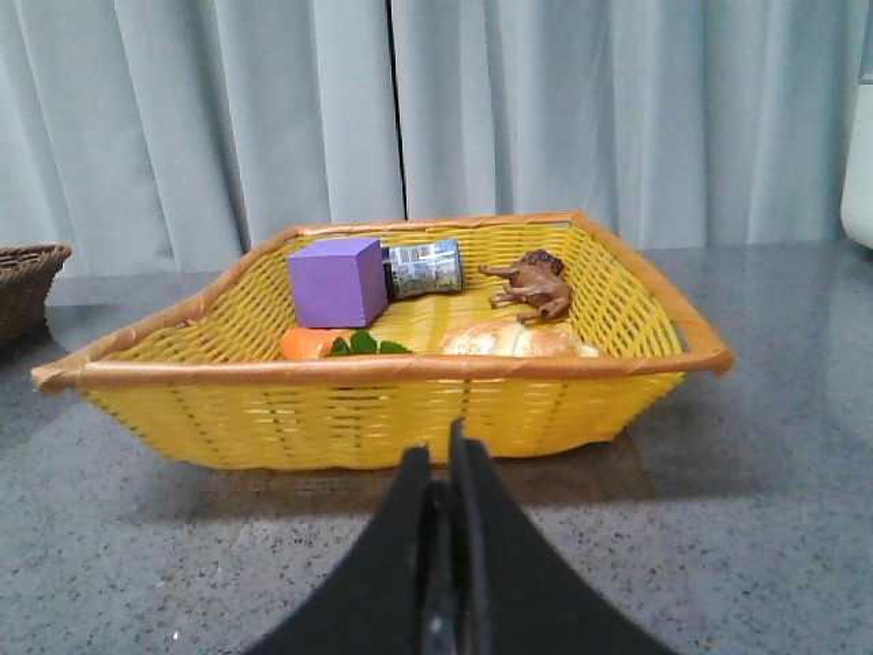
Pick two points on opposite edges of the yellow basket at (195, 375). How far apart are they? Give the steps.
True size ≈ 29.0 cm
Opposite edges: (51, 363), (709, 327)
Size in the image = √((709 − 51)² + (363 − 327)²) = 659 px
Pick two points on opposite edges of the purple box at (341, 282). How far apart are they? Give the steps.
True size ≈ 7.7 cm
Opposite edges: (292, 290), (383, 277)
Size in the image = √((383 − 292)² + (290 − 277)²) = 92 px
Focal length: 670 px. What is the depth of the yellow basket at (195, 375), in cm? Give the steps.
Depth = focal length × true size ÷ size in the image = 670 × 29.0 ÷ 659 = 29.5 cm
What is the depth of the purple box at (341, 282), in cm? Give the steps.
Depth = focal length × true size ÷ size in the image = 670 × 7.7 ÷ 92 = 56.1 cm
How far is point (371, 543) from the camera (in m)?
0.082
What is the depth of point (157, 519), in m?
0.318
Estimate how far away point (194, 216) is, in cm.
78.8
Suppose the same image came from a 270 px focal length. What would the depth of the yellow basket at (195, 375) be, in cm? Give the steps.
Depth = focal length × true size ÷ size in the image = 270 × 29.0 ÷ 659 = 11.9 cm
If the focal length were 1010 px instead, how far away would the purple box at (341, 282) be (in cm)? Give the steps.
Depth = focal length × true size ÷ size in the image = 1010 × 7.7 ÷ 92 = 84.5 cm
